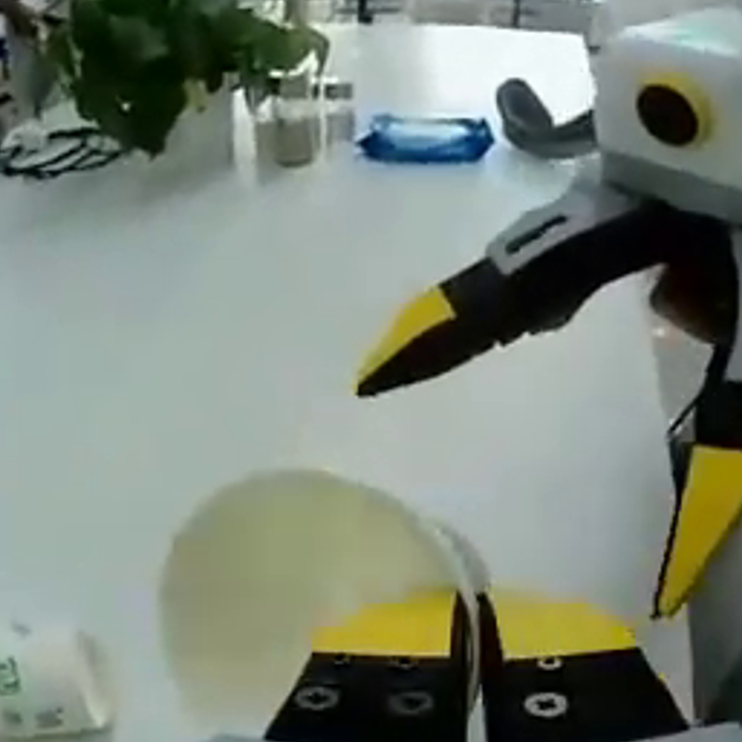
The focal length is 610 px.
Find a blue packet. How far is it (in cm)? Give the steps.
Pixel: (428, 140)
Edge pixels: (359, 138), (492, 138)
Size in the image = 492 − 359 = 133 px
Real size ≈ 18.0 cm
Distance from the camera = focal length × real size / size in the image = 610 × 18.0 / 133 = 82.6 cm
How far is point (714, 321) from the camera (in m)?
0.242
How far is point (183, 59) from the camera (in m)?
0.627
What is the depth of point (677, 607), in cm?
14.2
